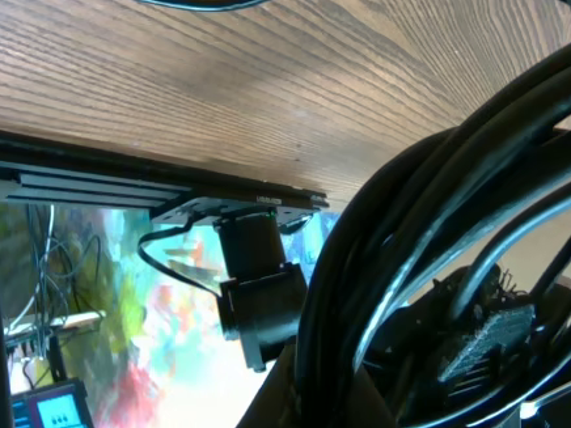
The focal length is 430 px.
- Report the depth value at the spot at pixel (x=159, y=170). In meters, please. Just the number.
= 0.338
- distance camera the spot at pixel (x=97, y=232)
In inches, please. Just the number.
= 53.7
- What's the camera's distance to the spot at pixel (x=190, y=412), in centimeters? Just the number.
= 121.9
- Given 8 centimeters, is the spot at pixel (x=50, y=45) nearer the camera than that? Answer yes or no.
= no
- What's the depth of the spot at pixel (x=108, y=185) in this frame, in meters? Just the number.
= 0.312
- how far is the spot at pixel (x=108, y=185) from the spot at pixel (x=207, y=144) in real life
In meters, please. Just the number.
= 0.076
